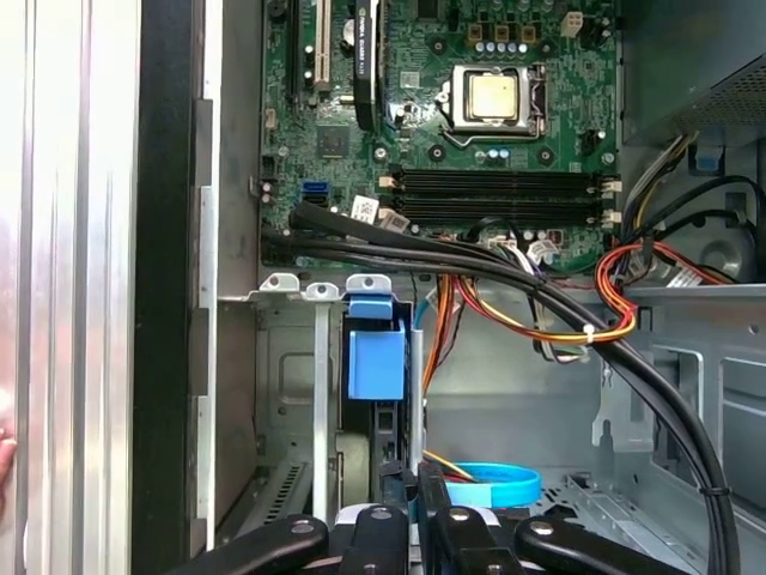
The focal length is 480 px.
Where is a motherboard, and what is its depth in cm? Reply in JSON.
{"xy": [421, 116], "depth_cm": 32.4}
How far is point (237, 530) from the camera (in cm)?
22.8
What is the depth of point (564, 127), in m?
0.326
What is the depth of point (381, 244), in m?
0.254
